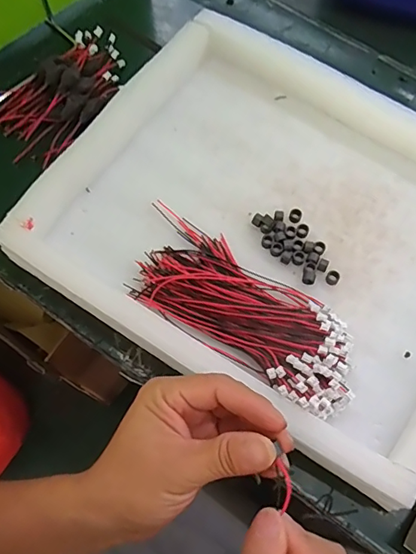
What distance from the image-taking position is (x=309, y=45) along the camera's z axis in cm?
50.3

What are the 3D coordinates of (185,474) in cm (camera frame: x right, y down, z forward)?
(-1.2, 10.2, 23.1)

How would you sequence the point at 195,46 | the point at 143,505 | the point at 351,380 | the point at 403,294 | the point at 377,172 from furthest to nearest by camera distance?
the point at 195,46 > the point at 377,172 > the point at 403,294 > the point at 351,380 > the point at 143,505

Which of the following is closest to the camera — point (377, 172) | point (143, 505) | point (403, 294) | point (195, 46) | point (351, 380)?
point (143, 505)

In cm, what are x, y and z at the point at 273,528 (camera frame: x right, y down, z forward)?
(3.2, 12.3, 21.4)

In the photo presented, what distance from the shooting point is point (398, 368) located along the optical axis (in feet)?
1.122

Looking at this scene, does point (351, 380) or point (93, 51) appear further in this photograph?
point (93, 51)

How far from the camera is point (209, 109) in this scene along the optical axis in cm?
44.7

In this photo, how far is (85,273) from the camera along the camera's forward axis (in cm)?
37.5

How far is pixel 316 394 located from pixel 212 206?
0.182 m

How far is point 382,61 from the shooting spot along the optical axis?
1.614 feet

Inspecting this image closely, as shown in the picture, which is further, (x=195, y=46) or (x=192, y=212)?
(x=195, y=46)

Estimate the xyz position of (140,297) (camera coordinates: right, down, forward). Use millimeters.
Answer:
(-50, 17, 361)

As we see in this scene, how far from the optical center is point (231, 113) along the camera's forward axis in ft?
1.459

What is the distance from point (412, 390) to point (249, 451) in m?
0.169

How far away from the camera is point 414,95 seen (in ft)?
1.567

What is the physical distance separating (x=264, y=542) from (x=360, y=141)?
0.339 metres

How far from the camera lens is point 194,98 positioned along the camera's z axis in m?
0.447

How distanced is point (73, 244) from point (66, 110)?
14.4cm

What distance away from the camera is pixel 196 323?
354mm

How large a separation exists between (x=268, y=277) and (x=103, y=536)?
0.723ft

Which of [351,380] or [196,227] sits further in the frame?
[196,227]

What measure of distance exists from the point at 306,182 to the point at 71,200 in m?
0.196
